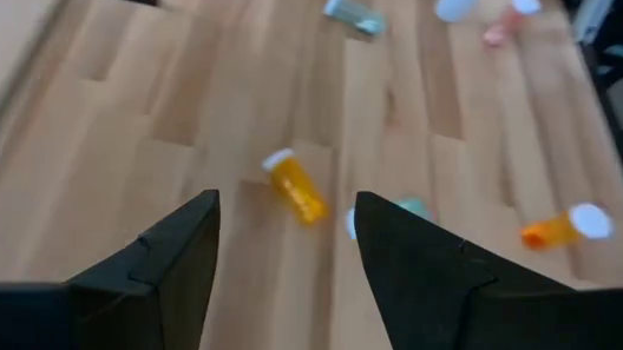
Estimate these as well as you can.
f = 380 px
<question>Which direction would be a mistaken instruction for sliding from the white cap at pixel [591, 222] over to the orange bottle at pixel [289, 177] in this image, right or left?</question>
<answer>right</answer>
<question>Which object has less sideways clearance from the picture's right border, the orange bottle at pixel [289, 177] or the white cap at pixel [591, 222]?</question>
<answer>the white cap</answer>
